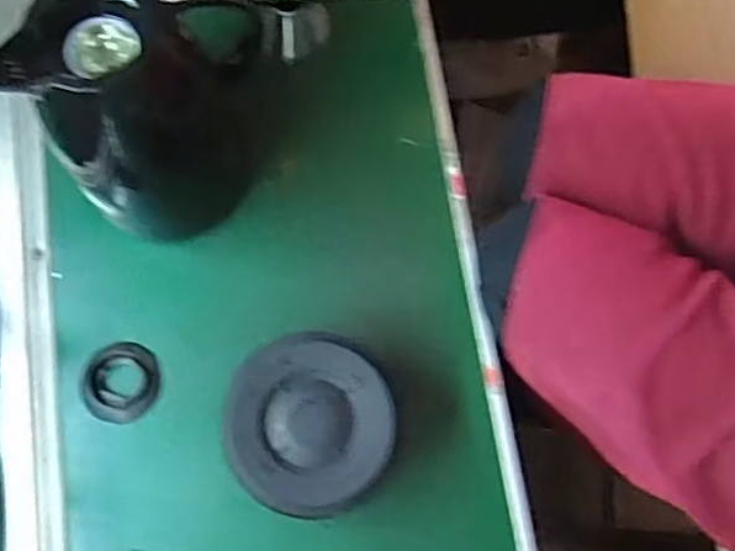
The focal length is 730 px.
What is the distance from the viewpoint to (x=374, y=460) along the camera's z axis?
0.500 metres

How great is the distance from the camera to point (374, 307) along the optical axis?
605 mm

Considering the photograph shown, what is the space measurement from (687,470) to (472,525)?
159 millimetres

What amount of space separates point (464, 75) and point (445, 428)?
3.978 feet

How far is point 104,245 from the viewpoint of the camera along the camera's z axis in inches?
23.25

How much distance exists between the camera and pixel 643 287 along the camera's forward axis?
51.5cm

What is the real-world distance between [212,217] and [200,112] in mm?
92

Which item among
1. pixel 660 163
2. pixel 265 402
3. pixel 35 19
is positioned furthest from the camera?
pixel 660 163

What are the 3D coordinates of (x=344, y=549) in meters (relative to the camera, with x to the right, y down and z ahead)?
(-0.018, 0.208, 0.551)

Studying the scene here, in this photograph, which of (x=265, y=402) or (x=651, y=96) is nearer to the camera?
(x=265, y=402)

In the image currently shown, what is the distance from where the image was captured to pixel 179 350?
22.61 inches

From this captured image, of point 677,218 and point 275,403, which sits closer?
point 275,403

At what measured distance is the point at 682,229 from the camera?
0.574 meters

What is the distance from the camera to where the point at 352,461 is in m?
0.500

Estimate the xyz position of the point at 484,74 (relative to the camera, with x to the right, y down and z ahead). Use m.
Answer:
(0.255, -0.443, 1.650)

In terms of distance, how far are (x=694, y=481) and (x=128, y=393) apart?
0.422 metres

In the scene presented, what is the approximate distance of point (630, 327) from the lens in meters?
0.517

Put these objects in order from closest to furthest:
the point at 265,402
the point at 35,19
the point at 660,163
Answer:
the point at 35,19, the point at 265,402, the point at 660,163

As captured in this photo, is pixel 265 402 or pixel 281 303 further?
pixel 281 303

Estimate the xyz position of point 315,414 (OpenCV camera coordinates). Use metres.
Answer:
(-0.037, 0.097, 0.506)

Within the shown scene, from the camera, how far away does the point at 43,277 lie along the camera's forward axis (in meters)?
0.575

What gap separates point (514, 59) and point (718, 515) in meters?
1.270

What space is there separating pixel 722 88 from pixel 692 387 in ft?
0.782
